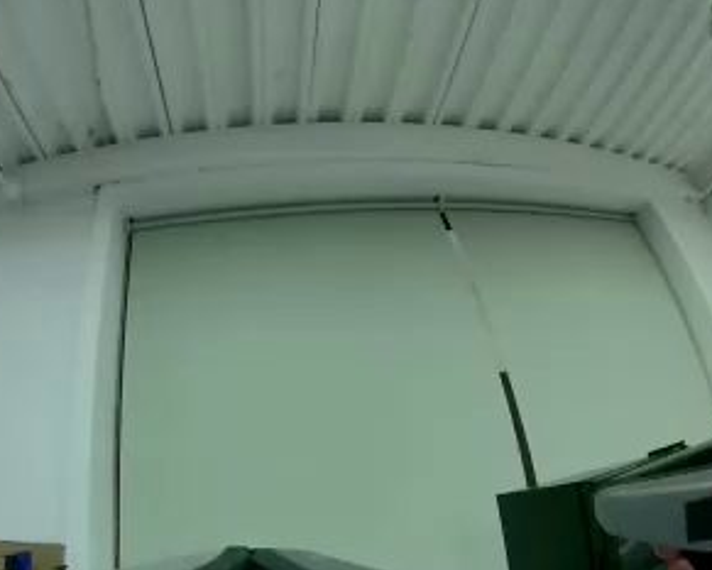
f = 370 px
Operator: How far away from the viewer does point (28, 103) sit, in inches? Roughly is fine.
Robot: 51in.
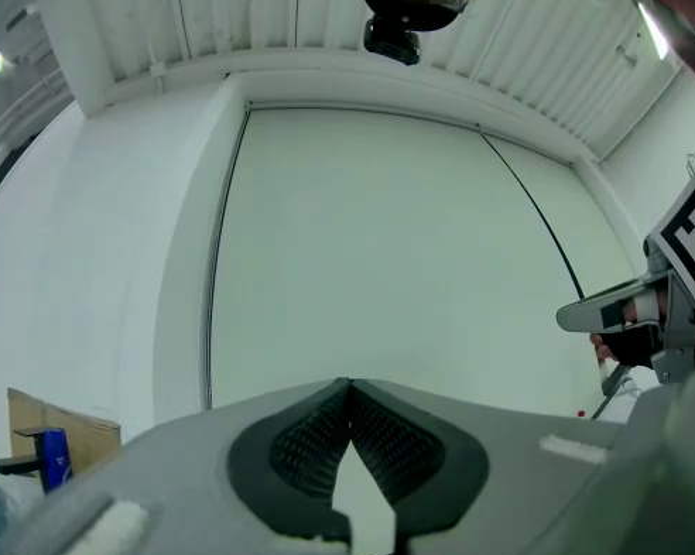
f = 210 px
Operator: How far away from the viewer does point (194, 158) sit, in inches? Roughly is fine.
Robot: 21in.
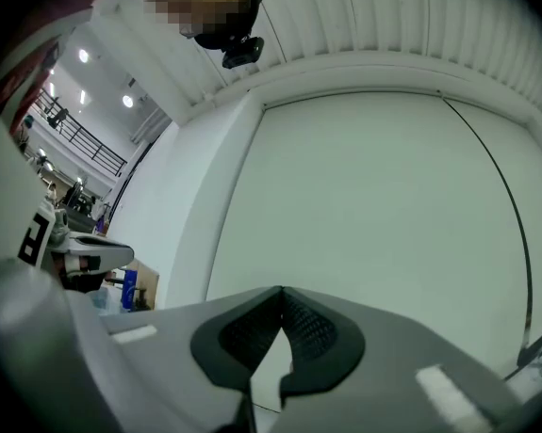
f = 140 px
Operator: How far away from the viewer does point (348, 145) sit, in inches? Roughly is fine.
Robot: 26in.
